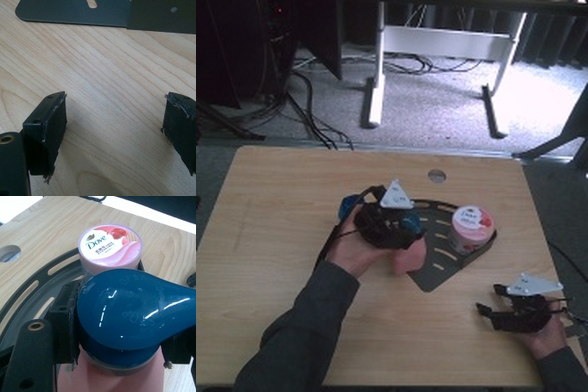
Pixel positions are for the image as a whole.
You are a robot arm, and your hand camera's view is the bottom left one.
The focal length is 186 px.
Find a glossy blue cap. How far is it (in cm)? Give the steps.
Pixel: (140, 311)
Edge pixels: (79, 297), (192, 326)
Apparent size = √((192 − 79)² + (326 − 297)²) = 117 px
True size ≈ 4.9 cm
Depth = focal length × true size / apparent size = 186 × 4.9 / 117 = 7.8 cm
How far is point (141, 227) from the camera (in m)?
0.41
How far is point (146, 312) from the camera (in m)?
0.07
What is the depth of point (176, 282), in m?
0.32
